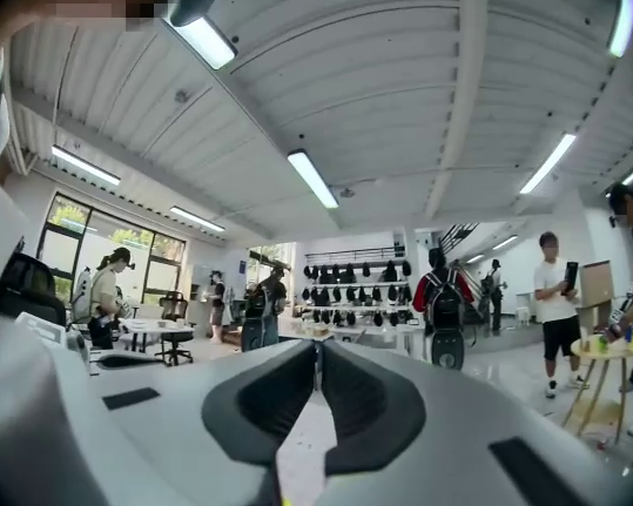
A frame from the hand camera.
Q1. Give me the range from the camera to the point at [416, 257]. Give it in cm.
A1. I'd say 317.3 cm.

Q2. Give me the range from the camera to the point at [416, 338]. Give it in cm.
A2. I'd say 271.7 cm.

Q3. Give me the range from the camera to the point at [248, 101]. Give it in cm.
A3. I'd say 125.1 cm.

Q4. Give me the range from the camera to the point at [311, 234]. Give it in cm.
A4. I'd say 427.4 cm.

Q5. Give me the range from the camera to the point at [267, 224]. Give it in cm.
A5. I'd say 419.9 cm.

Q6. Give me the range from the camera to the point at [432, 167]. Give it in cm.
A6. I'd say 208.2 cm.

